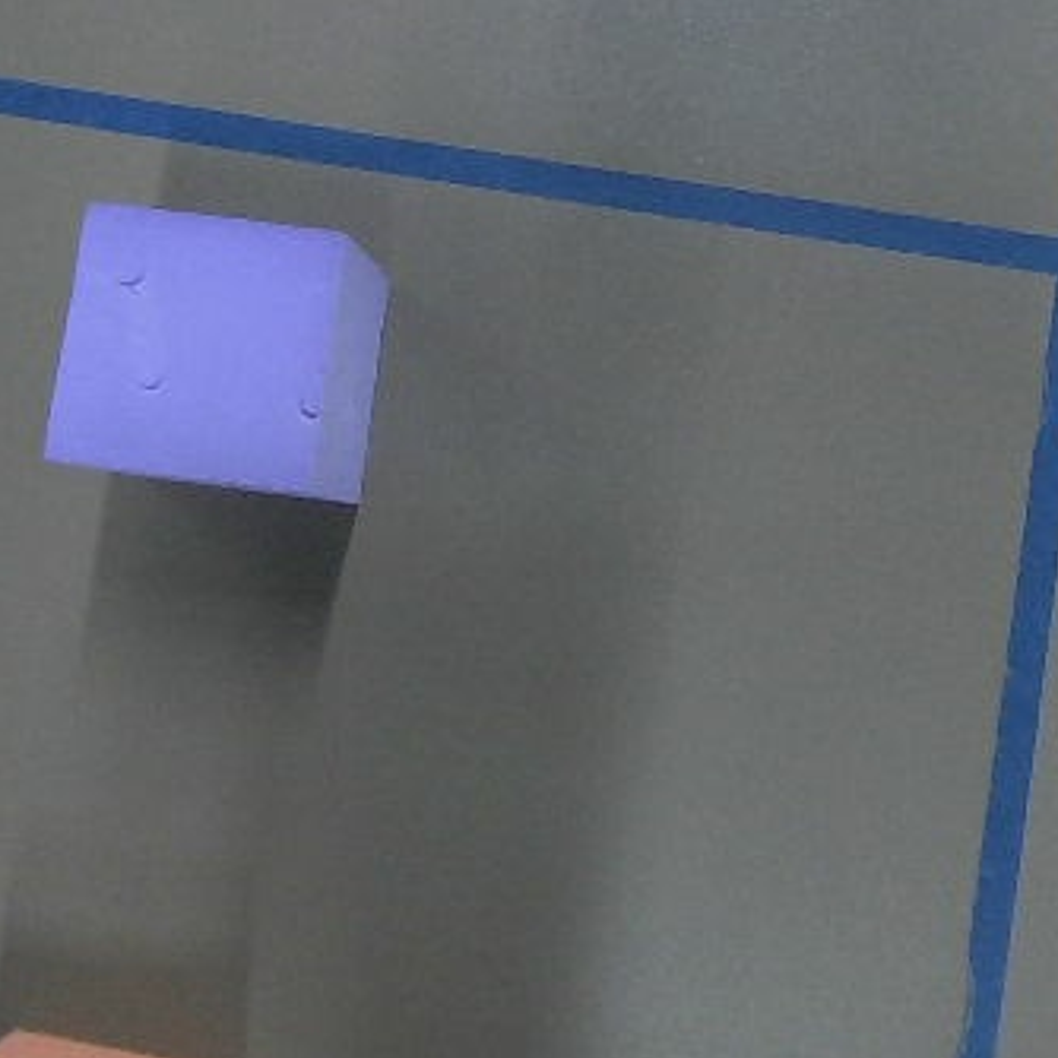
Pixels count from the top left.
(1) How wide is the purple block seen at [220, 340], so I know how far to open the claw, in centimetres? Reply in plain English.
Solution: Maybe 7.5 centimeters.
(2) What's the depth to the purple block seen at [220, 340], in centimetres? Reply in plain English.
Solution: It's 33.1 centimeters away.
